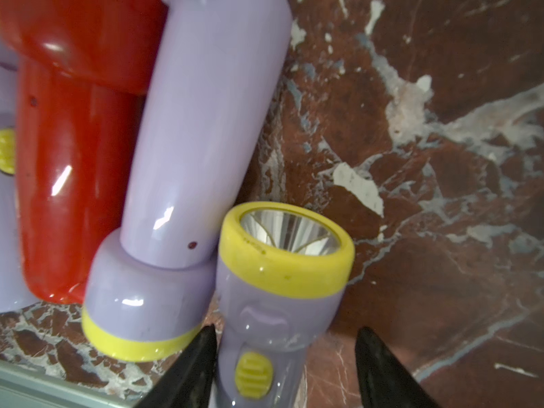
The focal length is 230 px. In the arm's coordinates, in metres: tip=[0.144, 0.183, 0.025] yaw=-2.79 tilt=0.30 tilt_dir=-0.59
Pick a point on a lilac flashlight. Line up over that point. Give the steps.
Lilac flashlight: at (283, 282)
Going straight down, the gripper lands at: (285, 336)
Offset right in the image: about 0.003 m
Offset up in the image: about 0.038 m
Image right, in the arm's axes = (cos(yaw), sin(yaw)) = (cos(-2.79), sin(-2.79)) = (-0.939, -0.344)
Image up, in the arm's axes = (-sin(yaw), cos(yaw)) = (0.344, -0.939)
Move = offset right * image right + offset up * image up = 0.003 * (-0.939, -0.344) + 0.038 * (0.344, -0.939) = (0.010, -0.037) m
Goal = tip + move = (0.144, 0.183) + (0.010, -0.037) = (0.154, 0.146) m
Distance to move = sqrt(0.010^2 + (-0.037)^2) = 0.038 m
Lined up to begin with (within 0.02 m)? 0.038 >= 0.02, so no
